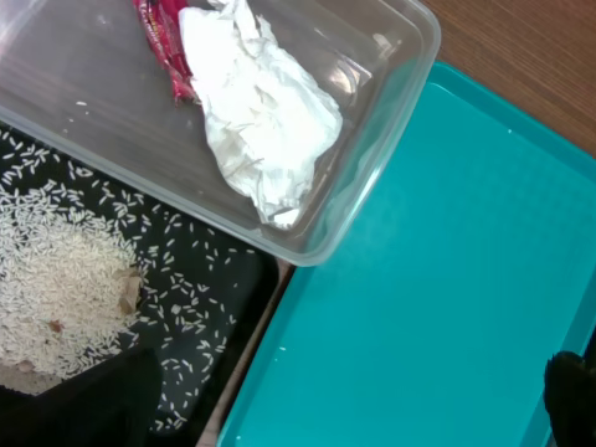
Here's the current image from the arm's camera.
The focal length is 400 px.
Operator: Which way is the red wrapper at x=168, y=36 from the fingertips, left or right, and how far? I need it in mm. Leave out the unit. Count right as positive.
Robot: -128
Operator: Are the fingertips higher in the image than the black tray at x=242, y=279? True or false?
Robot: False
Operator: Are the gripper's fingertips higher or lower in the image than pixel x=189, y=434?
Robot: Higher
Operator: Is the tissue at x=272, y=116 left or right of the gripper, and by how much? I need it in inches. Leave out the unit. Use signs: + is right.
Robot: -2.4
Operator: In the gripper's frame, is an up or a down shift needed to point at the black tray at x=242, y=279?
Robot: down
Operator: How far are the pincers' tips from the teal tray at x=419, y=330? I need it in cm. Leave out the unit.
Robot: 29.5
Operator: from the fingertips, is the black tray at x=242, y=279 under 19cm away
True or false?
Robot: False
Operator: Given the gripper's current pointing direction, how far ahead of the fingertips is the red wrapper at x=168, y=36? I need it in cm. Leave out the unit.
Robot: 23.2
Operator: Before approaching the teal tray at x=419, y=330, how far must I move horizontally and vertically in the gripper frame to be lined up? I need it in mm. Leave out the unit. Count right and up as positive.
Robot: (59, -183)
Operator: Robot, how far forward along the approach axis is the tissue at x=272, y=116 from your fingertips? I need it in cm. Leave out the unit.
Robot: 23.4
